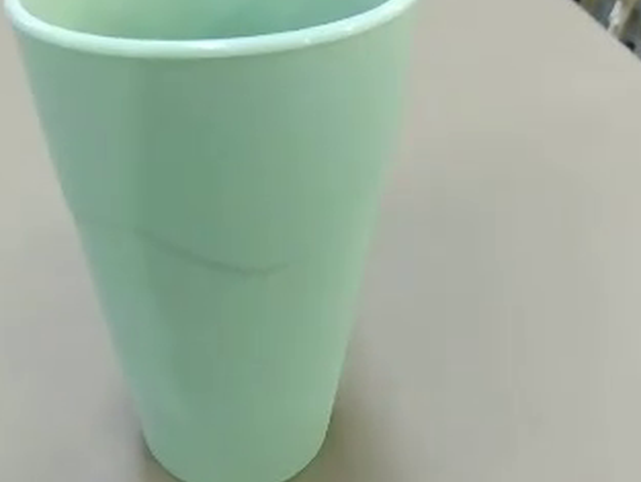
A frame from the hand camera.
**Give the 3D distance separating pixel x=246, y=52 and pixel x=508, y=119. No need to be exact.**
13 in.

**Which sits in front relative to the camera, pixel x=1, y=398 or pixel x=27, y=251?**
Pixel x=1, y=398.

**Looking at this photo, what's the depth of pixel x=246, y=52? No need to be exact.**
5 in.

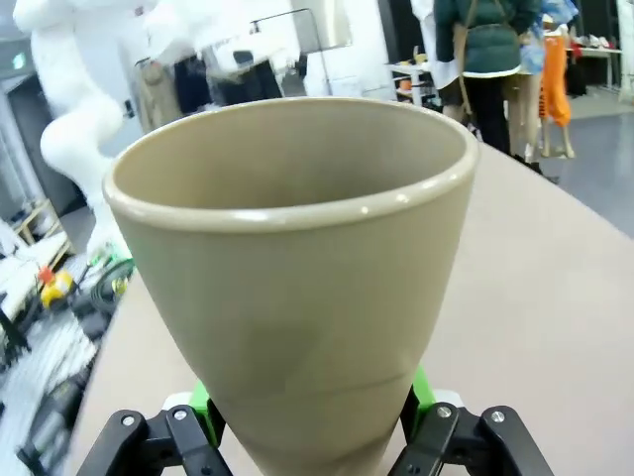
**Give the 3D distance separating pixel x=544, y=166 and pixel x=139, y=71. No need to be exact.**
154 in.

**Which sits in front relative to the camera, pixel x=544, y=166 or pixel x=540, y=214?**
Pixel x=540, y=214.

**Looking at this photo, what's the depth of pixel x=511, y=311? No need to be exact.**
11 in.

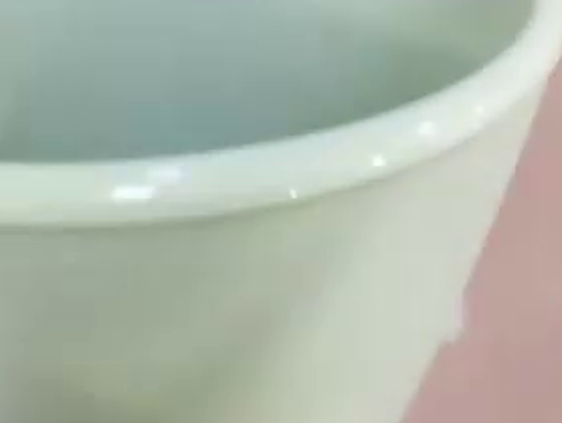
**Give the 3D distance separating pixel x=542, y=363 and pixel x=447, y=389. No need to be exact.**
3 in.

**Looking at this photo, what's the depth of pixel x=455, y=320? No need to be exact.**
19 in.

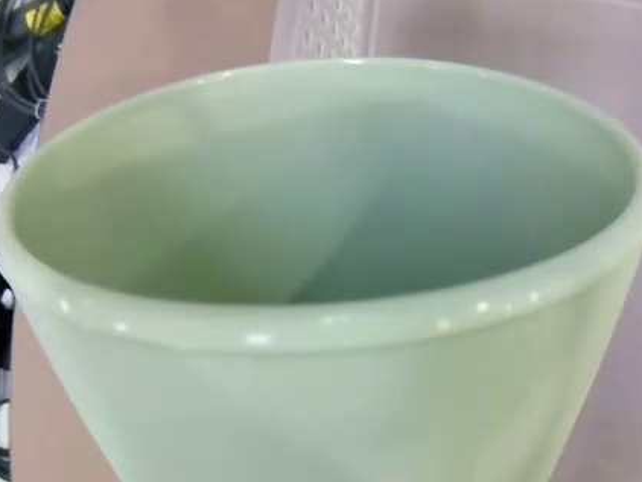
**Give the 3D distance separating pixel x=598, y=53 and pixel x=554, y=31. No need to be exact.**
1 in.

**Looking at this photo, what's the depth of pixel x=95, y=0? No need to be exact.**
12 in.

